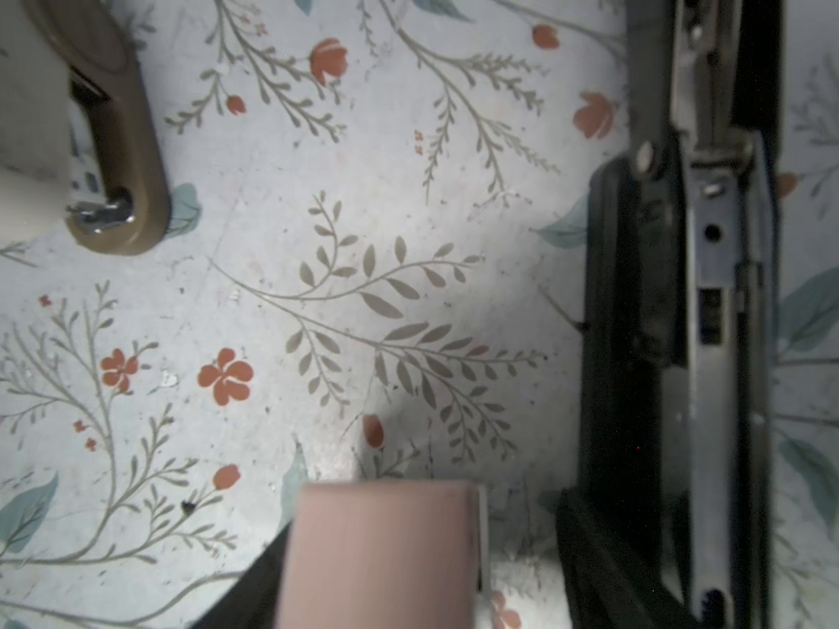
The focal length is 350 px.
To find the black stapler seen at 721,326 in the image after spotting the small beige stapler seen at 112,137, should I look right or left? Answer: Right.
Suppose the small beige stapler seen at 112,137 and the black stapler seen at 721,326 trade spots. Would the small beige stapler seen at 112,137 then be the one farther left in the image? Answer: No.
